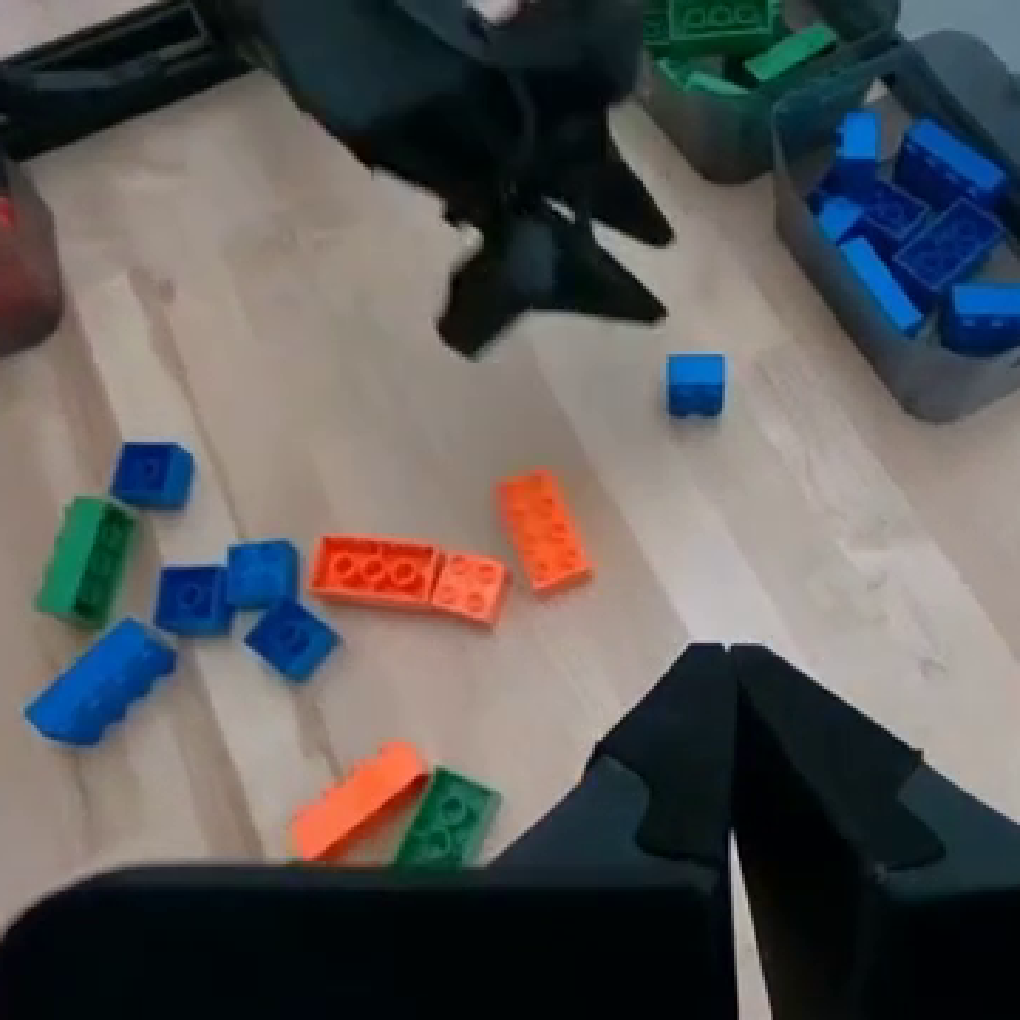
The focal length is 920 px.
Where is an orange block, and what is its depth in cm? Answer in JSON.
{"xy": [381, 783], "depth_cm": 42.5}
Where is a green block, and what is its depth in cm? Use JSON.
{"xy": [92, 542], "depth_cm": 47.9}
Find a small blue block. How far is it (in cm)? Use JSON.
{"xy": [293, 638], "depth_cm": 46.4}
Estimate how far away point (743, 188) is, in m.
0.589
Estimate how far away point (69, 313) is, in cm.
57.0
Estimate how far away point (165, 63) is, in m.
0.622
